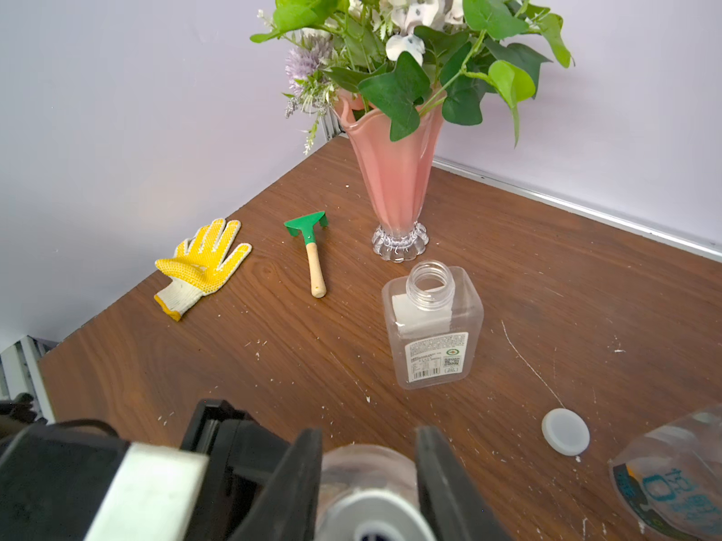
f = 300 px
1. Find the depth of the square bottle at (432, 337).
28 centimetres from the camera.
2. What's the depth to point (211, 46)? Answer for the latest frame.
I'd say 54 centimetres.
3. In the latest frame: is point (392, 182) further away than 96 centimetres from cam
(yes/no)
No
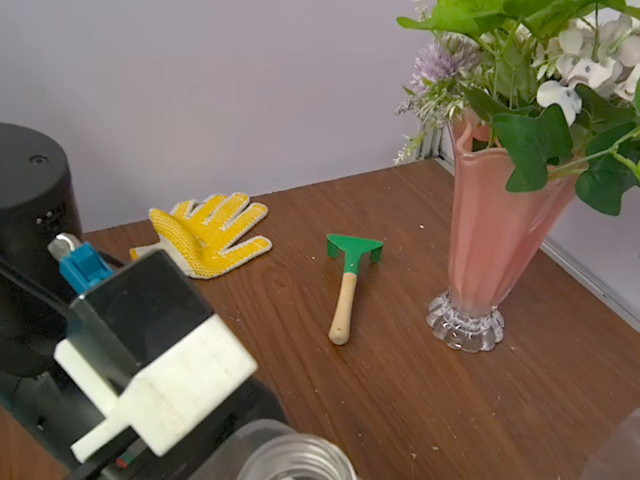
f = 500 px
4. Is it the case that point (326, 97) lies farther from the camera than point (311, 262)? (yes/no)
Yes
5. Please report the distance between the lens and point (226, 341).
Looks like 15 centimetres.
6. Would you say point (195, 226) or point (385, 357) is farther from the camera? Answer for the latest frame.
Point (195, 226) is further away.
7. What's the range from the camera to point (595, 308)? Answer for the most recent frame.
Roughly 64 centimetres.
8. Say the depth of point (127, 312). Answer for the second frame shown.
Depth: 14 centimetres.
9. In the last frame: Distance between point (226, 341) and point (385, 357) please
~43 centimetres
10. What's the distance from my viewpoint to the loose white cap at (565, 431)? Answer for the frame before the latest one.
Its depth is about 32 centimetres.
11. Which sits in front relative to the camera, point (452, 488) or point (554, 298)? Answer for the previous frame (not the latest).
I'd say point (452, 488).
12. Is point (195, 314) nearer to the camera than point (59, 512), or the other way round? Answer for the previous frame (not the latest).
Point (59, 512) is closer.
